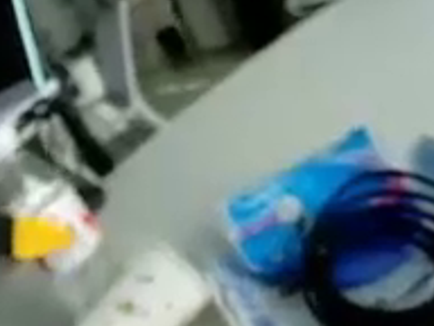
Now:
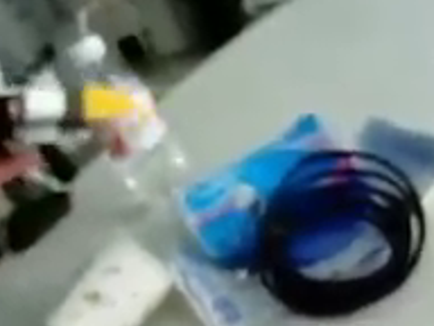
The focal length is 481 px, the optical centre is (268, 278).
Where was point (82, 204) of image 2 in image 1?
[118, 203]
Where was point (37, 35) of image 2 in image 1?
[77, 21]
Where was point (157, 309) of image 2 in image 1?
[192, 322]
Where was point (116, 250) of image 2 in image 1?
[151, 258]
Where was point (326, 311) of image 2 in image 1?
out of view
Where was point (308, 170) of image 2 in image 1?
[358, 189]
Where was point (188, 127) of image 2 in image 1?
[232, 130]
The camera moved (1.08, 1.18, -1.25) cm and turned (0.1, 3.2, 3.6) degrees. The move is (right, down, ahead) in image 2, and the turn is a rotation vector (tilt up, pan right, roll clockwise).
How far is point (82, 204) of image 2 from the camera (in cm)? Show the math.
In image 1: (118, 203)
Lens distortion: too large to triangulate
Depth by eye: about 54.1 cm
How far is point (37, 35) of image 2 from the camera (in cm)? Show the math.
In image 1: (77, 21)
Lens distortion: too large to triangulate
Depth by eye: about 418.4 cm
